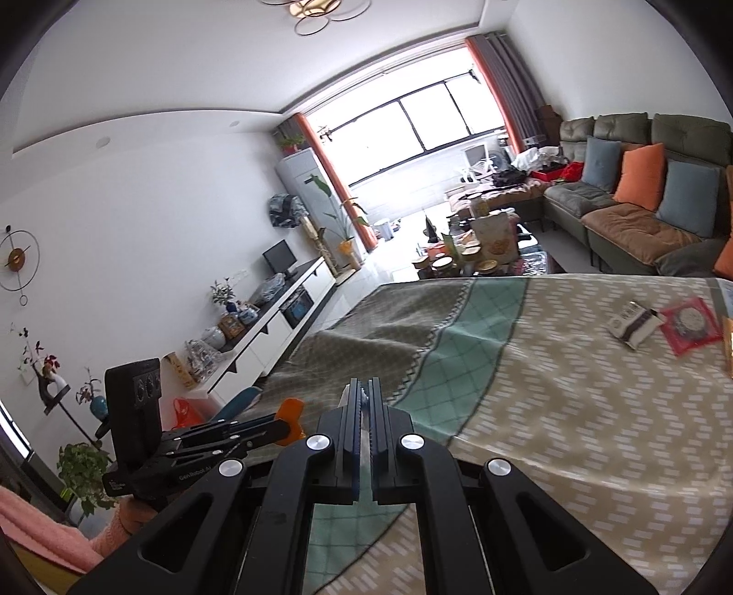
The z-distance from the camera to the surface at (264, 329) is 2.07 m.
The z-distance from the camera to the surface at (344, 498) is 0.07 m.
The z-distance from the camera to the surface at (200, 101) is 1.66 m.
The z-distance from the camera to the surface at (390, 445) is 0.08 m.
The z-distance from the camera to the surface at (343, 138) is 4.35 m.
